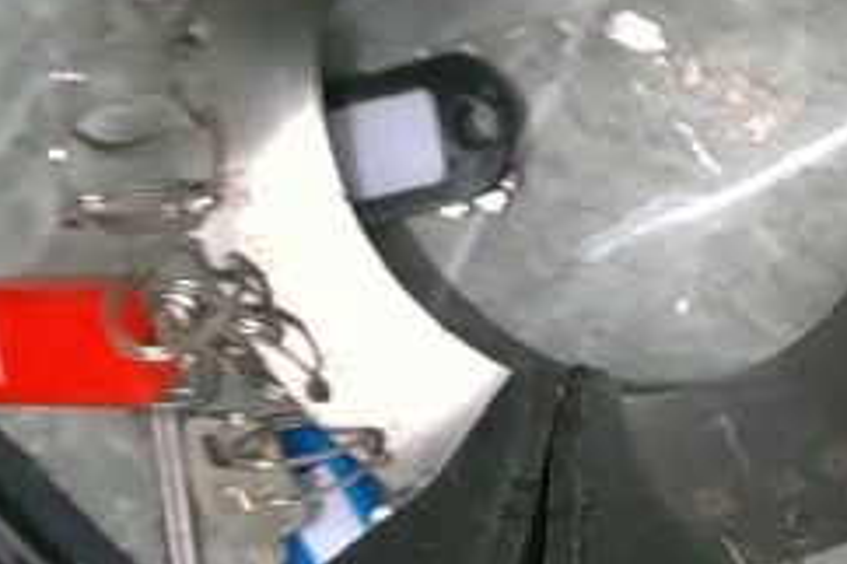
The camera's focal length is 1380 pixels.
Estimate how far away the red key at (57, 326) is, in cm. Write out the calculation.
True span ≈ 2.1 cm
Endpoints: (57, 278), (57, 404)
Apparent span = 404 − 278 = 126 px
Distance = focal length × true span / apparent span = 1380 × 2.1 / 126 = 23.0 cm
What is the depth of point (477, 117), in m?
0.198
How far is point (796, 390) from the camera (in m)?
0.182
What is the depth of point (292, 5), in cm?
20.5
